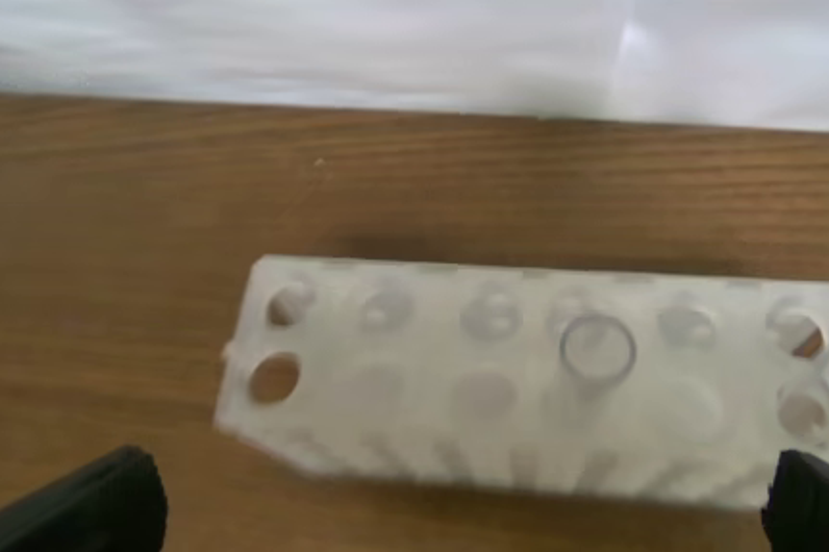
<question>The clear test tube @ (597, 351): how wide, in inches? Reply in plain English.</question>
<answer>The estimated width of the clear test tube @ (597, 351) is 0.8 inches.</answer>
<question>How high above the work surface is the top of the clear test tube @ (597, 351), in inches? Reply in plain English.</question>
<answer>Measured up from the work surface, the highest point of the clear test tube @ (597, 351) is at 3.4 inches.</answer>
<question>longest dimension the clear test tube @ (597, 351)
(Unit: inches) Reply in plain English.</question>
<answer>A ruler laid along the clear test tube @ (597, 351) would read about 1.3 inches.</answer>
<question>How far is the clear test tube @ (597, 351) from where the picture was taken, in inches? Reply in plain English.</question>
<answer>Measured from the camera, the clear test tube @ (597, 351) is 7.4 inches away.</answer>
